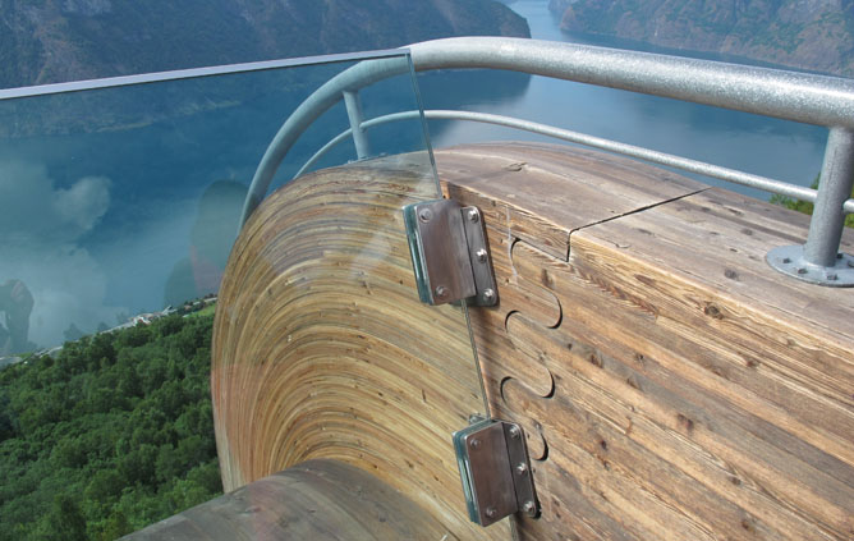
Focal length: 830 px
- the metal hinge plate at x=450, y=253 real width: 68 millimetres
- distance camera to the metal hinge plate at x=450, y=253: 724 millimetres
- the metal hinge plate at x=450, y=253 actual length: 100 millimetres
